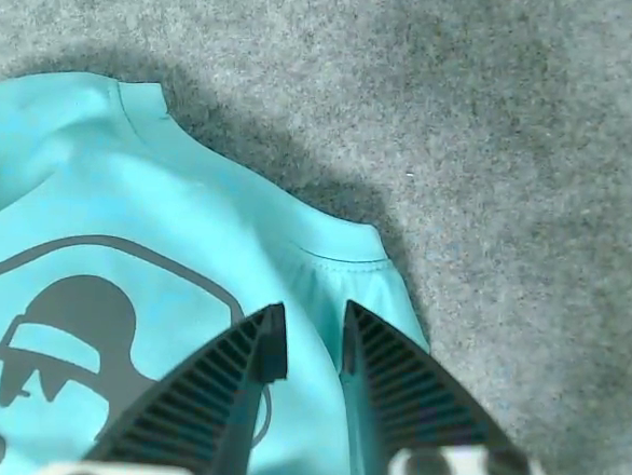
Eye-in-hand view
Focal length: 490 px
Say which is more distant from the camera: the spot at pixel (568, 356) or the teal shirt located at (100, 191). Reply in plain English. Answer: The spot at pixel (568, 356) is farther.
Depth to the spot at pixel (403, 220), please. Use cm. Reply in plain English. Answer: Depth: 24.1 cm.
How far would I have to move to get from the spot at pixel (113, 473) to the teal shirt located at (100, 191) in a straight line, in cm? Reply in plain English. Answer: Around 12.9 cm, point to point.
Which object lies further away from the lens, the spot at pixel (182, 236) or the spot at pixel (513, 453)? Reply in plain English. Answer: I'd go with the spot at pixel (182, 236).
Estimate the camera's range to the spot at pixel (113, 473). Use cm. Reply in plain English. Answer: About 7.2 cm.
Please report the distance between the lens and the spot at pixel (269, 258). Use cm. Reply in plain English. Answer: The depth is 18.5 cm.
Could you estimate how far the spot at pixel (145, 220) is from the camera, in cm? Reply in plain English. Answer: That's 18.1 cm.
